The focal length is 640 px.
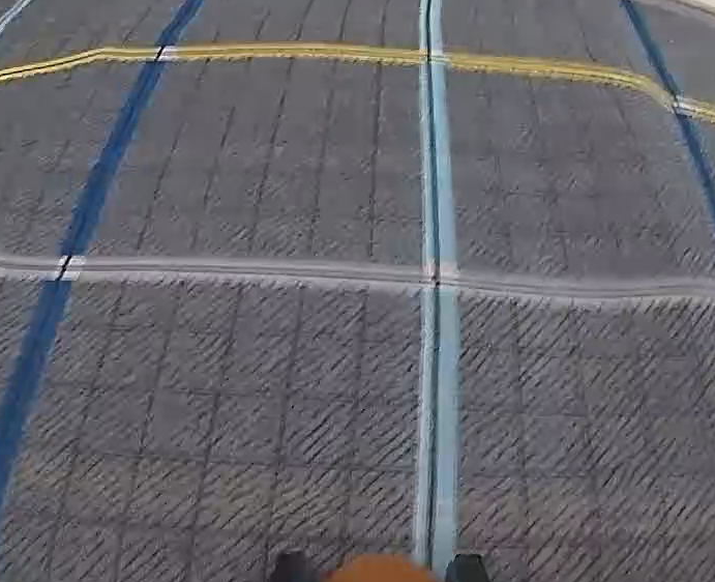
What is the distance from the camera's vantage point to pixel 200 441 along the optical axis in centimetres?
13.8

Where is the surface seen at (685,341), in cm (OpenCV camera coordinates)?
(8.9, 1.1, 15.7)

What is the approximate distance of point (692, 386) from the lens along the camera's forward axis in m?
0.149

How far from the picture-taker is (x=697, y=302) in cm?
16.6

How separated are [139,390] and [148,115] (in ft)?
0.358

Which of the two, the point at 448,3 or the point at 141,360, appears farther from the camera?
the point at 448,3

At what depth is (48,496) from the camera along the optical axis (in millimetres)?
128

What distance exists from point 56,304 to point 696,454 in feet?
0.560

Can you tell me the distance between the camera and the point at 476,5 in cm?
26.7

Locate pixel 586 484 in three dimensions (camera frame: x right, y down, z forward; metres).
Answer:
(0.052, 0.042, 0.133)

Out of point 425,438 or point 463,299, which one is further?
point 463,299

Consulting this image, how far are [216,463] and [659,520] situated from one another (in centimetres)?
10.2

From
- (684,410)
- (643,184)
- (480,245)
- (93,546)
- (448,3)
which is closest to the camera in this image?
(93,546)

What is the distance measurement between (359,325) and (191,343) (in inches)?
1.64

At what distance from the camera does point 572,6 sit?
27.7 centimetres

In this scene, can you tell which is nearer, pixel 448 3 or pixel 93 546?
pixel 93 546

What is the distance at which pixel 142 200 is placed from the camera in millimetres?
184

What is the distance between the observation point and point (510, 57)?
239mm

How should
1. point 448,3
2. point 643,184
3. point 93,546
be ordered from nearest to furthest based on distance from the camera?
1. point 93,546
2. point 643,184
3. point 448,3

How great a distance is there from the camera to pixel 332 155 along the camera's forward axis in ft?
0.645

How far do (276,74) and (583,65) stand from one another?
122 mm

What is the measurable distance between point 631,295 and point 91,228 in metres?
0.156

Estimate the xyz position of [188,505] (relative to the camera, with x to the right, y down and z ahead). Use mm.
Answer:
(-37, 45, 129)
